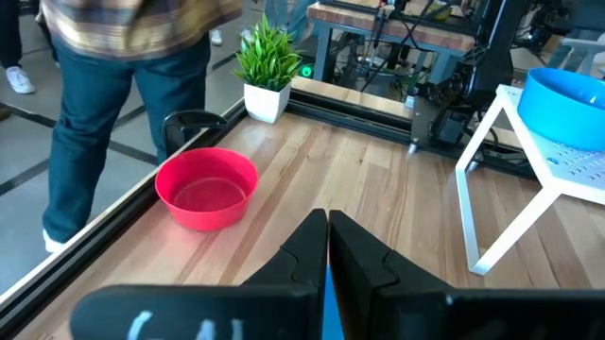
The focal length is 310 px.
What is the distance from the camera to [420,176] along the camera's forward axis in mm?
515

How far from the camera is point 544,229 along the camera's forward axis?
1.484 ft

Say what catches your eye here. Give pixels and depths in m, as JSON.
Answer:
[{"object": "potted plant", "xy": [267, 65], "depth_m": 0.504}]

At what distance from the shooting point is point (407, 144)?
1.908 ft

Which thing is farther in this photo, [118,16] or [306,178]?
[118,16]

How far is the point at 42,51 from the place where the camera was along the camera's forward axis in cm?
258.4

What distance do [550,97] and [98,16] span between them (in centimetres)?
73.7

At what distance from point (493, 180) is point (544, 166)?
0.894 ft

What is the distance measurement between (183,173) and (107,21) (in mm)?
417

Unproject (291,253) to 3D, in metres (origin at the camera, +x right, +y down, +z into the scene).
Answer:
(-0.003, 0.018, 0.071)

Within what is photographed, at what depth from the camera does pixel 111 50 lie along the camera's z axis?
0.63 meters

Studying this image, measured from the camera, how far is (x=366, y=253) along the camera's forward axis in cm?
7.2

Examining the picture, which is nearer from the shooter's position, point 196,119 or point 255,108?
point 196,119

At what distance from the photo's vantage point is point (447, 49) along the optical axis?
138.8 centimetres

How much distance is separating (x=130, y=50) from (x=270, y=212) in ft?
1.65

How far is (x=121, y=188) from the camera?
1522mm

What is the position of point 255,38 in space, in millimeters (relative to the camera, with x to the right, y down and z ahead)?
(-81, -224, 505)
